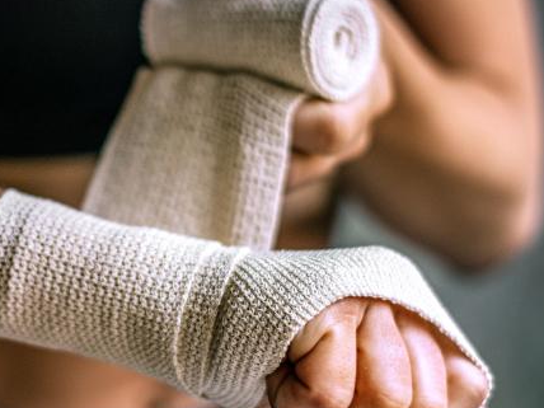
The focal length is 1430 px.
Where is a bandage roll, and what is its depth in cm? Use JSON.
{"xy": [262, 29], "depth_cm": 52.3}
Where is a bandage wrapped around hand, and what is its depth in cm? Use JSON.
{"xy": [170, 296], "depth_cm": 45.5}
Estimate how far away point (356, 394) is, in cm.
43.7
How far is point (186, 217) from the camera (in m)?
0.529
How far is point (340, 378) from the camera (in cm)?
43.1
